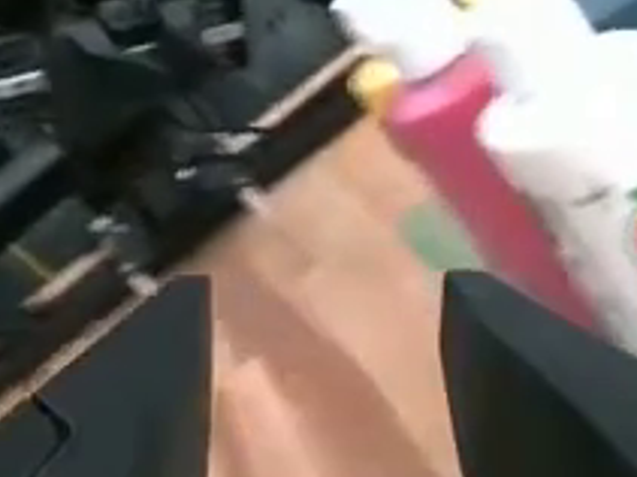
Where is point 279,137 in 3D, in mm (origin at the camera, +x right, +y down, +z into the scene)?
(-34, -84, 805)

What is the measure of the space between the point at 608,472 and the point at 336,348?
0.45 meters

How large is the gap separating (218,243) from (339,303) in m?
0.21

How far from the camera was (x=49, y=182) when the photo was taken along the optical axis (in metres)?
1.11

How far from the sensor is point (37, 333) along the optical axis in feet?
2.49

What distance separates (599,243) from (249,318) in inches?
14.67

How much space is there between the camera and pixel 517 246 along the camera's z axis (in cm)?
32.4

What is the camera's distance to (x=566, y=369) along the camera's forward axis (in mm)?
82

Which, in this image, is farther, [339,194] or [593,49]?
[339,194]

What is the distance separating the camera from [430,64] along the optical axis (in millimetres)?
309

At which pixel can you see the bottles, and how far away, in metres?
(590,170), 0.249 metres

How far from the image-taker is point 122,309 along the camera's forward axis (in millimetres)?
764

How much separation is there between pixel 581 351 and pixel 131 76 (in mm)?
512

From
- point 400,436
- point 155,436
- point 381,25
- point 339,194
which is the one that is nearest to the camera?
point 155,436

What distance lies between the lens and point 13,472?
63 millimetres

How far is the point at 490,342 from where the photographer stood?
9.0 cm

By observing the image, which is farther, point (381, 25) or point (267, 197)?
point (267, 197)

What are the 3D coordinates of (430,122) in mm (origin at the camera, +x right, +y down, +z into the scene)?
(35, -37, 310)
